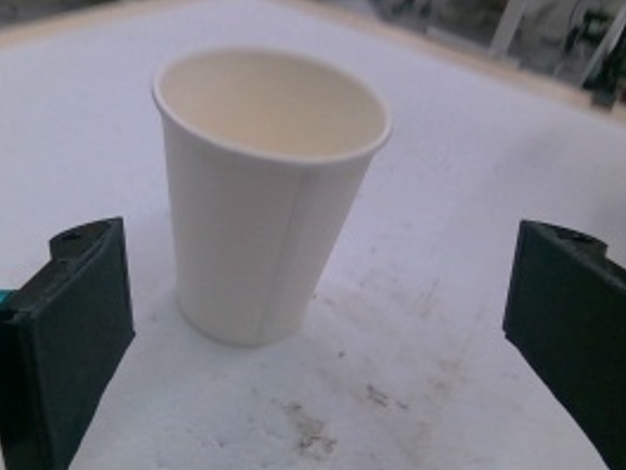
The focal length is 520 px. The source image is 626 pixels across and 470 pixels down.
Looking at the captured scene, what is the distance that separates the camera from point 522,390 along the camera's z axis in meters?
0.205

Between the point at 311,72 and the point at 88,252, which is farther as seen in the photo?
the point at 311,72

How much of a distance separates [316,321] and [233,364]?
4.1 centimetres

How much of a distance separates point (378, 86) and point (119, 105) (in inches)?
8.13

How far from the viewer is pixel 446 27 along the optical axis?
2.878m

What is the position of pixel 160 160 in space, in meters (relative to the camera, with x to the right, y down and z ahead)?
(-0.085, -0.042, 0.280)

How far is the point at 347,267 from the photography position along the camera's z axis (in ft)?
0.793

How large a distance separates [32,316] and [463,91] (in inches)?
17.42

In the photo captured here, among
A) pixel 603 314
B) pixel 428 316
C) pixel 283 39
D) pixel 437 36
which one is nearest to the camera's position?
pixel 603 314

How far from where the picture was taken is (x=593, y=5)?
9.937 ft

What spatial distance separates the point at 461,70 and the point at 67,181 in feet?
1.259

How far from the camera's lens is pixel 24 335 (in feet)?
0.204

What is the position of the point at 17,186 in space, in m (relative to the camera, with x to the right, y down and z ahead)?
(-0.143, -0.024, 0.238)

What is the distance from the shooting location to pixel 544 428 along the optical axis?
0.635 ft

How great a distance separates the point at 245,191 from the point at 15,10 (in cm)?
238.4

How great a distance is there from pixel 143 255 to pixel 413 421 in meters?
0.129

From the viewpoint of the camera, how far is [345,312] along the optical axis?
0.219 m

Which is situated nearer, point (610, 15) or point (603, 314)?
point (603, 314)

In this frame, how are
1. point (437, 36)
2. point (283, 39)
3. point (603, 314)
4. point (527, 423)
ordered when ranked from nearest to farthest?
1. point (603, 314)
2. point (527, 423)
3. point (283, 39)
4. point (437, 36)

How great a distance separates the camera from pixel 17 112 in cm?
28.9

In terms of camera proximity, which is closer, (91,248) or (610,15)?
(91,248)

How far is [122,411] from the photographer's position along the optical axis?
0.533ft

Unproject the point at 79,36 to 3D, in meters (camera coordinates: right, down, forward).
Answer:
(-0.183, -0.156, 0.390)
